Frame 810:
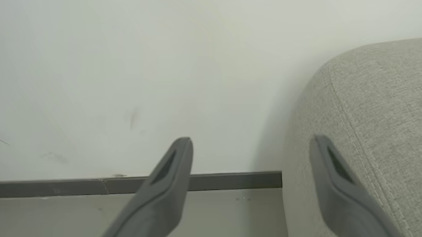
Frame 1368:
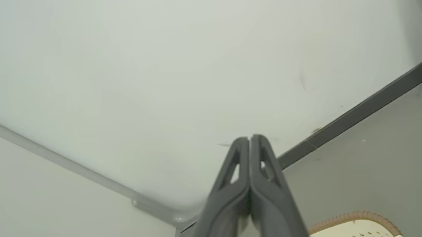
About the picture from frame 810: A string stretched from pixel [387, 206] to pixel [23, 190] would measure 68.3 cm.
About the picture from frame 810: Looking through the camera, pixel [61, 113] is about 49.9 cm away.
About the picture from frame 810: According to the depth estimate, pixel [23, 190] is 63.1 cm from the camera.
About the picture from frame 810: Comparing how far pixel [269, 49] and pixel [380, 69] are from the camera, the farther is pixel [269, 49].
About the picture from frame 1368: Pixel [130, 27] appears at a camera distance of 57.7 cm.
